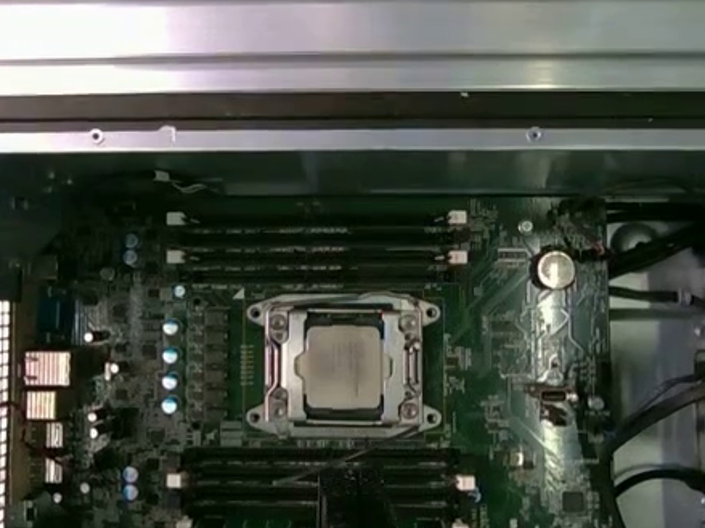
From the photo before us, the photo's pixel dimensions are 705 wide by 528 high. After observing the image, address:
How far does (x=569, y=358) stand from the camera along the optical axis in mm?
348

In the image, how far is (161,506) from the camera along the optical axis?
0.34 m

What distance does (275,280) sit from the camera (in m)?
0.34

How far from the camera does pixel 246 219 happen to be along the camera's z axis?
1.127ft

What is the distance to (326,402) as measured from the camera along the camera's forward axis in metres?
0.33

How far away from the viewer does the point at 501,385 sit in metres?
0.35

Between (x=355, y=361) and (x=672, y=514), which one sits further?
(x=672, y=514)

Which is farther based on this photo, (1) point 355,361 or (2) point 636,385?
(2) point 636,385

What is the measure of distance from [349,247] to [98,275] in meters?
0.14

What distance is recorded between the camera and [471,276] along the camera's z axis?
348 millimetres

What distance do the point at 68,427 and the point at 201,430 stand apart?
70 millimetres

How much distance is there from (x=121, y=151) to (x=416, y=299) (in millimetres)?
191

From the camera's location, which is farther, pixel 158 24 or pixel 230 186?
pixel 158 24

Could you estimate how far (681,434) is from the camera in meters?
0.36

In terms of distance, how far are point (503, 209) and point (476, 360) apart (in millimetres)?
83

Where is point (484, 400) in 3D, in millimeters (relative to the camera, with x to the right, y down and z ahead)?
(70, 73, 345)

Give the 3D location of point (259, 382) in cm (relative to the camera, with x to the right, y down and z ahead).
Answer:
(-5.0, 6.3, 34.0)

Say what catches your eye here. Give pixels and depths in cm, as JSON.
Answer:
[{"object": "green motherboard", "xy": [127, 471], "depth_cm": 32.7}, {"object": "cpu cover", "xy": [346, 307], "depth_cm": 33.9}]
